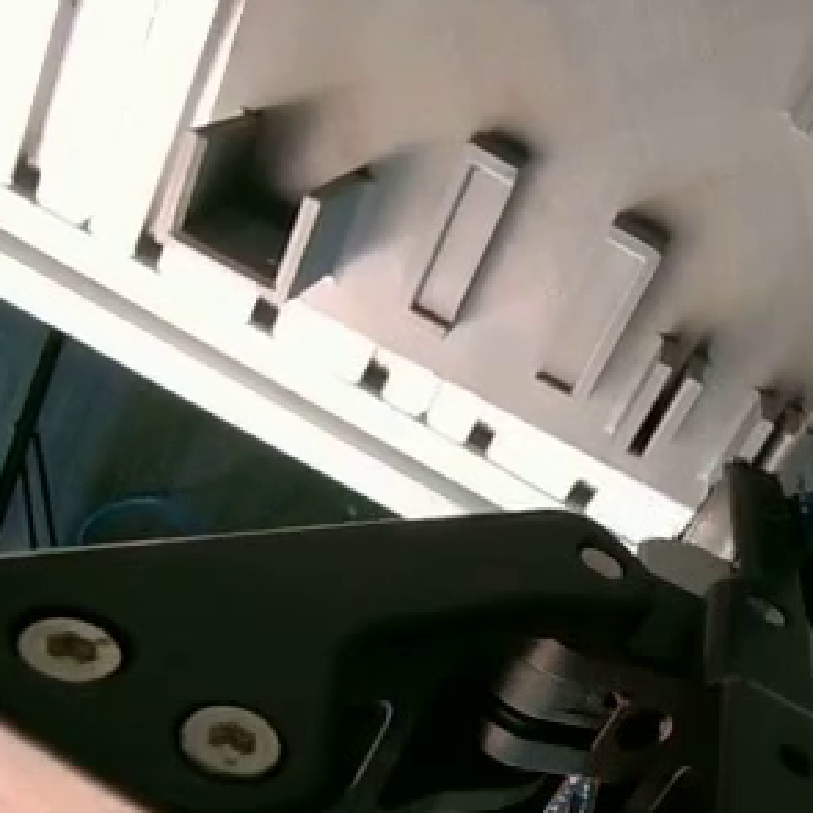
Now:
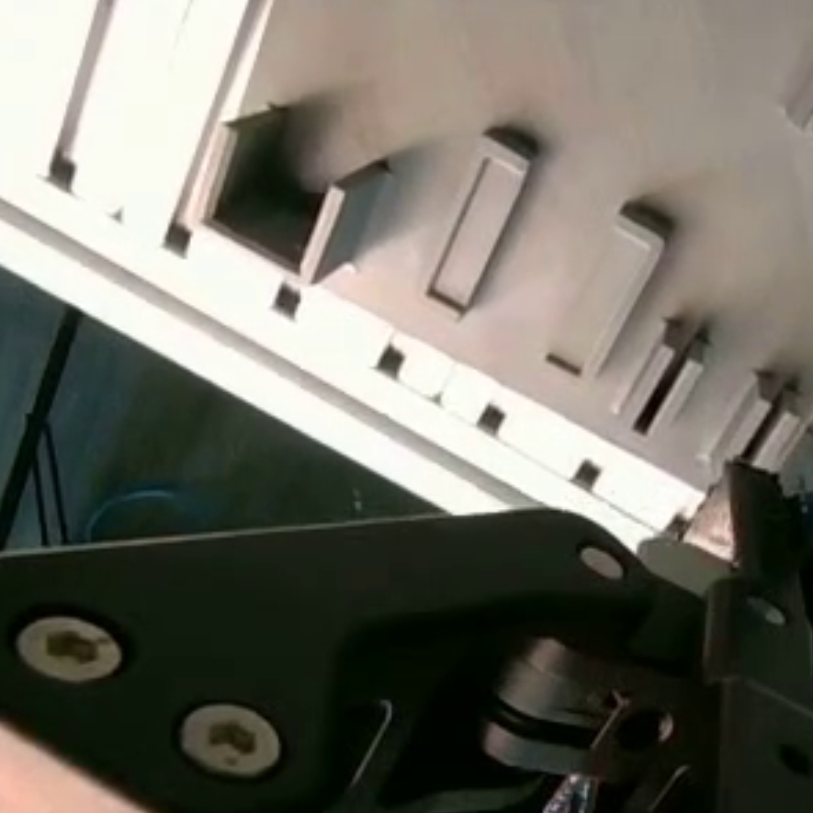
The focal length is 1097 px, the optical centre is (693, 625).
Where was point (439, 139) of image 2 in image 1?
[423, 145]
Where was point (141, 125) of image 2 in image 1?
[109, 131]
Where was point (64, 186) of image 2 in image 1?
[28, 194]
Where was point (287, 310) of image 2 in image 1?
[265, 325]
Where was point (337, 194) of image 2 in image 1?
[312, 204]
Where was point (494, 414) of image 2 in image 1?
[482, 433]
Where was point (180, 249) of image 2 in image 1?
[151, 261]
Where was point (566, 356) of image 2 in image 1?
[557, 374]
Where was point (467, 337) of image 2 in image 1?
[453, 353]
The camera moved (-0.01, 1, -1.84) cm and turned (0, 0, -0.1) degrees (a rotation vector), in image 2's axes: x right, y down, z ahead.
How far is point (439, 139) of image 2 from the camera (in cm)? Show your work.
Same point in image 1: (423, 145)
Lens distortion: small
Corrected for the turn = (423, 145) rotated by (0, 0, 0.1) degrees = (424, 145)
Shift in x = 424 - 439 = -15 px
Pixels from centre = 424 - 693 = -269 px
Depth = (focal length * move right - pixels from centre * move ahead) / shift = (1097 * (-0.01) - (-269) * (-1.84)) / (-15) = (-10.97 - 494.96) / (-15) = -505.93 / (-15) = 33.7 cm
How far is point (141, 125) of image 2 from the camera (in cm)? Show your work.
Same point in image 1: (109, 131)
Lens distortion: too large to triangulate
Depth ~ 34.5 cm
